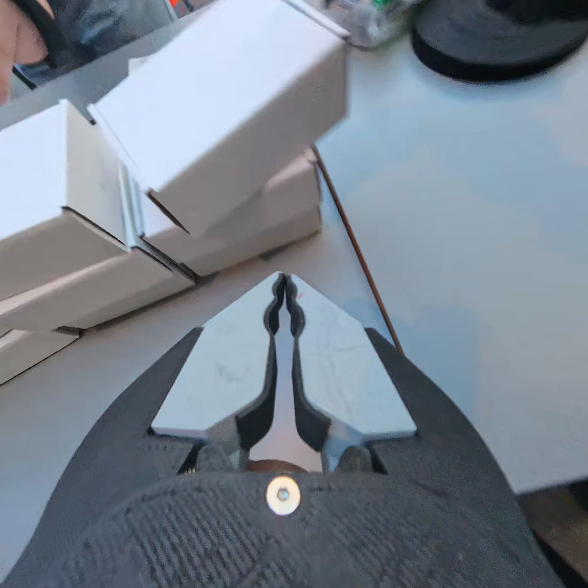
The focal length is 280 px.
the point at 529,505 further from lens than the grey table at 456,221
(yes/no) yes
The black disc at 500,32 to the grey table at 456,221, how far? Tell me briefly. Somewhere around 8.8 inches.
Depth to the black disc at 500,32, please. Tell me briefly. Somewhere near 12.5 inches.
What is the distance between the camera and the point at 465,435? Tell me briefly. Depth: 2.5 inches.
